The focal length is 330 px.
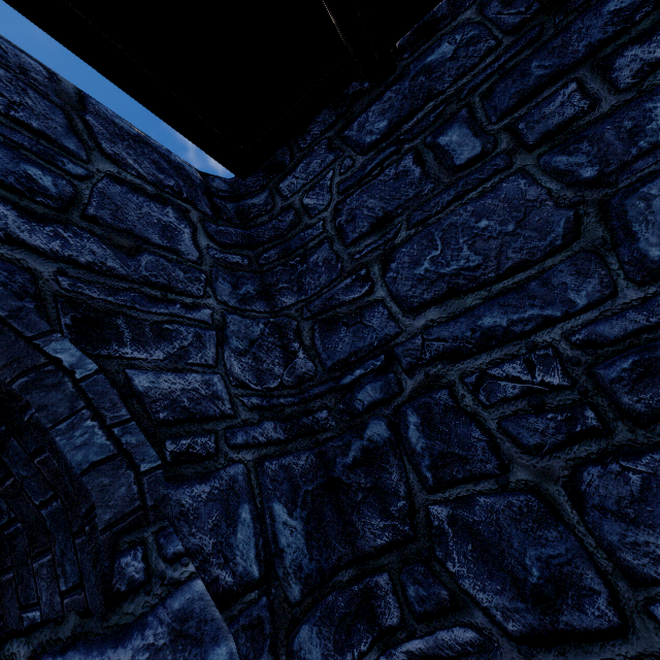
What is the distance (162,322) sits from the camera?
6.57ft

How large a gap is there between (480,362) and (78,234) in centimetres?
249

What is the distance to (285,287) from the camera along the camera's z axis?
9.82 ft

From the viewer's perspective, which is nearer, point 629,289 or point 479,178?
point 629,289

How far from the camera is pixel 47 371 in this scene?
1289 millimetres

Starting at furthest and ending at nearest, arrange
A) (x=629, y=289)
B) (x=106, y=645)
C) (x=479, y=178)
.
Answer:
(x=479, y=178)
(x=629, y=289)
(x=106, y=645)

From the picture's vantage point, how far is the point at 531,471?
75.3 inches

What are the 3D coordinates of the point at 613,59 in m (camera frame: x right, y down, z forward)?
(1.75, -1.67, 2.04)

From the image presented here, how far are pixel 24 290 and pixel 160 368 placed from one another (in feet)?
2.22

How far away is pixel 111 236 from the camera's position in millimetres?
2004

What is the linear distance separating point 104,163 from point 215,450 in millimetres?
2067

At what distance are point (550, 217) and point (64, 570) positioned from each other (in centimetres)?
299

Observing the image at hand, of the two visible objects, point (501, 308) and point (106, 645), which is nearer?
point (106, 645)

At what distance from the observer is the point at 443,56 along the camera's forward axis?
2623 millimetres

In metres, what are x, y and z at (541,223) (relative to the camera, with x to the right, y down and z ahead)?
(1.34, -0.68, 2.09)

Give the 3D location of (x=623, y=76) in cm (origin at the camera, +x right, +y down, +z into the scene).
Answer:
(178, -153, 200)

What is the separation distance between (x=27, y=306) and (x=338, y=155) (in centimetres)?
257

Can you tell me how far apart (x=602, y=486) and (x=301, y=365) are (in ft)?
6.61

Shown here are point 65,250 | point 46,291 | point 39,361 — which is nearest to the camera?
point 39,361

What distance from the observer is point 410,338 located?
7.84ft

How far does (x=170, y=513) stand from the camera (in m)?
1.42

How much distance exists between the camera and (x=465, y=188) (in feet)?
7.77

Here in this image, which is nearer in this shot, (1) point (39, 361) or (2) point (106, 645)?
(2) point (106, 645)
